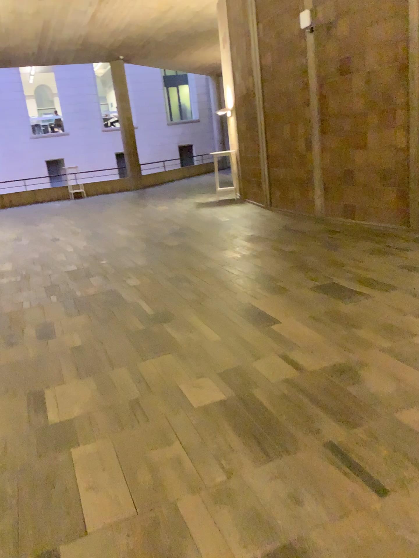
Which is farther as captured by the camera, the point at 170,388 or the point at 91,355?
the point at 91,355

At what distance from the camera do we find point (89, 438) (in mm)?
2459

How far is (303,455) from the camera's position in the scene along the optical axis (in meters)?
2.11

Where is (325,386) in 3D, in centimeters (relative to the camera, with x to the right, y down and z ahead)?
(67, 65, 266)

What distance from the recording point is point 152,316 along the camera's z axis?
4.09m

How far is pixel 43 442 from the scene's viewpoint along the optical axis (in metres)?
2.47

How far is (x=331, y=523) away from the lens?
1729 mm

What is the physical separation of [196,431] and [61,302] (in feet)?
9.36

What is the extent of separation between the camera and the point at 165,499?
1955 mm

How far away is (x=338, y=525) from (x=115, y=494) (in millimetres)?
931

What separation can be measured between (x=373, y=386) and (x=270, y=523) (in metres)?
1.13

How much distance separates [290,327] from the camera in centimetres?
354

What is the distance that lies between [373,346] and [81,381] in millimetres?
1953

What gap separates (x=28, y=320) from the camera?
14.3ft

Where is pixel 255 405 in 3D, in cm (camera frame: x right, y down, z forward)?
(26, 73, 256)

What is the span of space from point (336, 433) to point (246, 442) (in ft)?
1.42

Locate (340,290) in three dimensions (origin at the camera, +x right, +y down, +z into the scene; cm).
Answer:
(121, 16, 425)

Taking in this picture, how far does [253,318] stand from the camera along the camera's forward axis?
378 centimetres

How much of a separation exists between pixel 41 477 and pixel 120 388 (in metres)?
0.81
